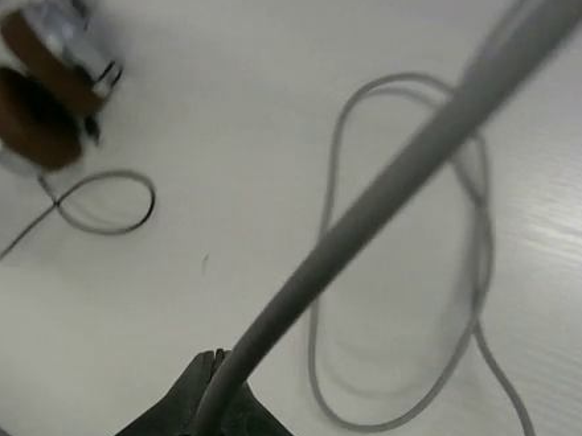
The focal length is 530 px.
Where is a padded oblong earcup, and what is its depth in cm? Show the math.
Pixel: (24, 114)
Opposite edges: (5, 144), (52, 97)
Size in pixels = sqrt((52 - 5)**2 + (144 - 97)**2) = 66 px
Real size ~ 4.6 cm
Distance from the camera = focal length * real size / size in pixels = 530 * 4.6 / 66 = 36.9 cm
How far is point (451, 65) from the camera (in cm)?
29.6
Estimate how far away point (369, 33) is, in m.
0.317
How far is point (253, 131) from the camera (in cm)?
34.6
